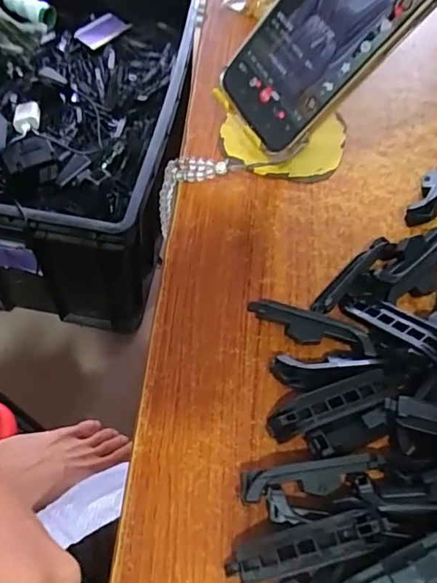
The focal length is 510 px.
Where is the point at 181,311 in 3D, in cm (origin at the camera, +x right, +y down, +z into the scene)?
(-2.4, 1.4, 31.6)

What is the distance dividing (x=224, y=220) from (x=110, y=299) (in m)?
0.598

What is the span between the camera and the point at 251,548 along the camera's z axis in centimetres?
23.6

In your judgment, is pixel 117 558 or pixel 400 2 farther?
pixel 400 2

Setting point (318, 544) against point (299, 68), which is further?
point (299, 68)

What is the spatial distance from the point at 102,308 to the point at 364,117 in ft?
2.076

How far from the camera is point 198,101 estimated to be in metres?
0.427

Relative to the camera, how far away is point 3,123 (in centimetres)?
84.6

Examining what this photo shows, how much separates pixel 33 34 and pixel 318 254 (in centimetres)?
86.2

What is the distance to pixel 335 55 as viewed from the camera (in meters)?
0.324

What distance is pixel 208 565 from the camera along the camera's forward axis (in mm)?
237

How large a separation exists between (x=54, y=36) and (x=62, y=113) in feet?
0.625

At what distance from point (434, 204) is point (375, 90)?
13.4 centimetres

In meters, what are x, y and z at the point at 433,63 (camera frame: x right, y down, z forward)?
(0.182, -0.194, 0.478)

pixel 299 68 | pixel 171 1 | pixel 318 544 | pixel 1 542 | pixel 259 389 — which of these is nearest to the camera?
pixel 1 542

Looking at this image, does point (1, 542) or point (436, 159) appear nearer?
point (1, 542)

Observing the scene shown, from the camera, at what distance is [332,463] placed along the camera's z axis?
0.838ft

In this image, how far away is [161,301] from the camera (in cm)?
31.6

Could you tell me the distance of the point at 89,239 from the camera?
731 millimetres

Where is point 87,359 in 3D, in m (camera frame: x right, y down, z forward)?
(-0.248, 0.129, 0.923)

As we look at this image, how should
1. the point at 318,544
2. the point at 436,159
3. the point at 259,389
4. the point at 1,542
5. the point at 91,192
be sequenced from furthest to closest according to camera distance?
the point at 91,192 → the point at 436,159 → the point at 259,389 → the point at 318,544 → the point at 1,542

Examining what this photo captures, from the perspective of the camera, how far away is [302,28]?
1.103ft

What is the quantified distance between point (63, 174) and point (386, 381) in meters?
0.648
